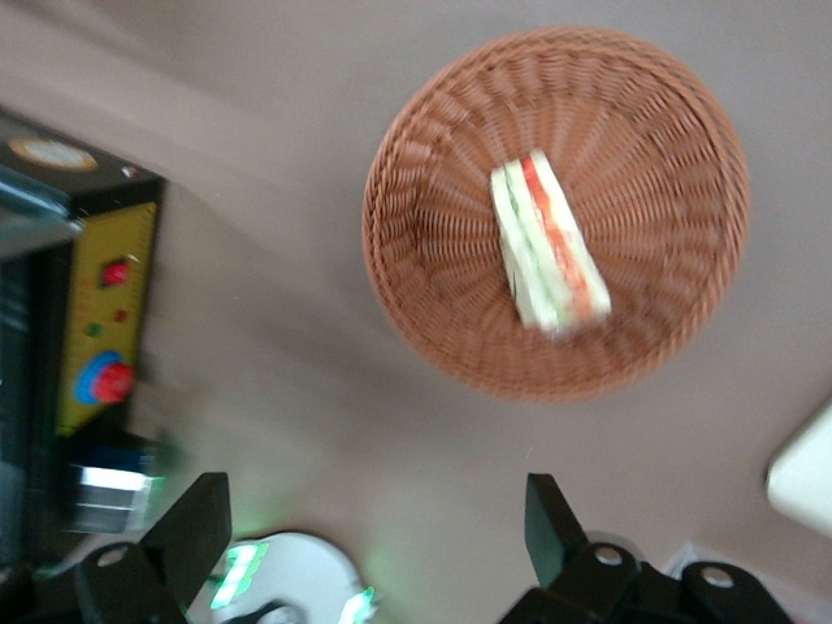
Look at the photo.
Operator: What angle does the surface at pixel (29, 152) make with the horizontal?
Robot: Roughly 89 deg
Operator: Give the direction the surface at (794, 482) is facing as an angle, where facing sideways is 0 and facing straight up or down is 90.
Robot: Roughly 85 deg
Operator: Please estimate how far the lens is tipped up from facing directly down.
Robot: Roughly 24 deg
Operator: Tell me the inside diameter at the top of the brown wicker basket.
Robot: Roughly 0.28 m
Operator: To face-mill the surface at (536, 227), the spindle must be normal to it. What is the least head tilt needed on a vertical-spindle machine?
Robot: Roughly 49 deg
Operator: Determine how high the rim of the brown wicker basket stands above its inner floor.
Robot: Roughly 0.05 m
